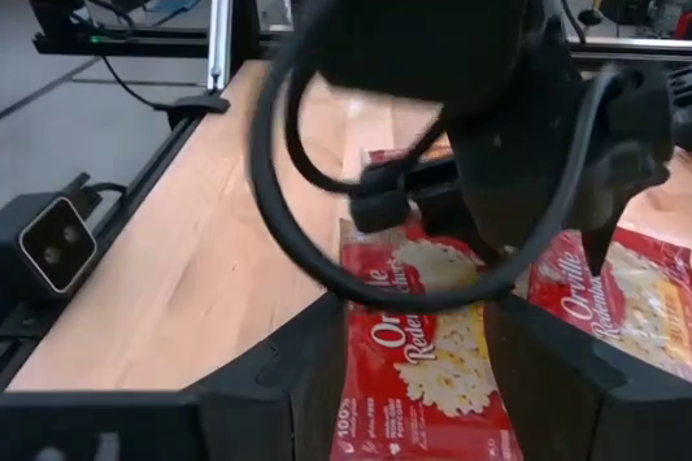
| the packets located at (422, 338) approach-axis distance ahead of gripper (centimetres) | 8.8 |
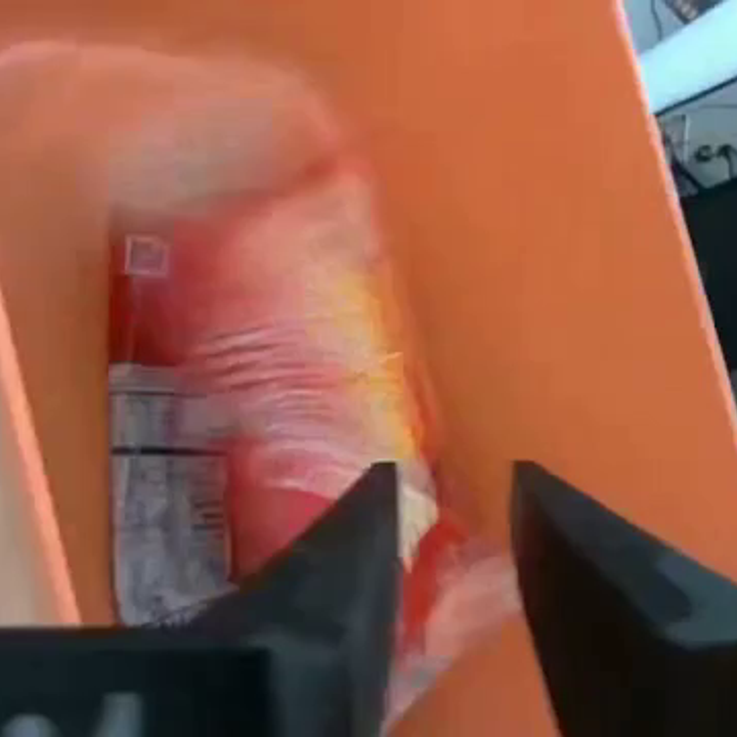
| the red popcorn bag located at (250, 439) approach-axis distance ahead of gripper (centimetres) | 8.0 |
